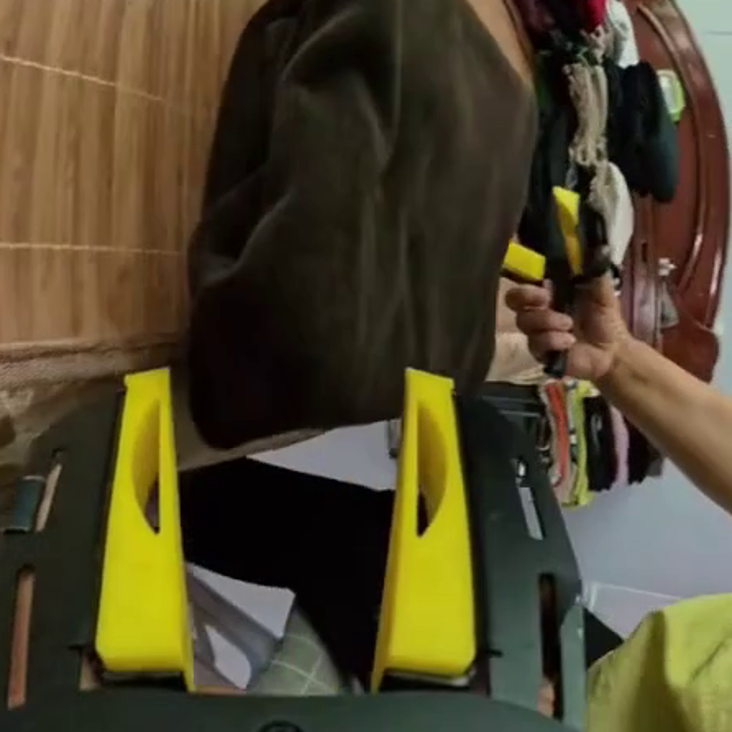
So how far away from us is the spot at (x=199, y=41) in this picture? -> approx. 189 mm
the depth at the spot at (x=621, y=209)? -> approx. 1087 mm
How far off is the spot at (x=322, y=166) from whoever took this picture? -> approx. 165 mm
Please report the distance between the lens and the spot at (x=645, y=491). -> approx. 1725 mm
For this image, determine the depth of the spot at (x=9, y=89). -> approx. 113 mm
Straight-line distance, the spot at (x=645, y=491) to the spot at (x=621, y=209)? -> approx. 1207 mm
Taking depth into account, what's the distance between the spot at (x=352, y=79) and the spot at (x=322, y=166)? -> approx. 51 mm
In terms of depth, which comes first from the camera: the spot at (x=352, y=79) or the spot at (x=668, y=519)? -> the spot at (x=352, y=79)
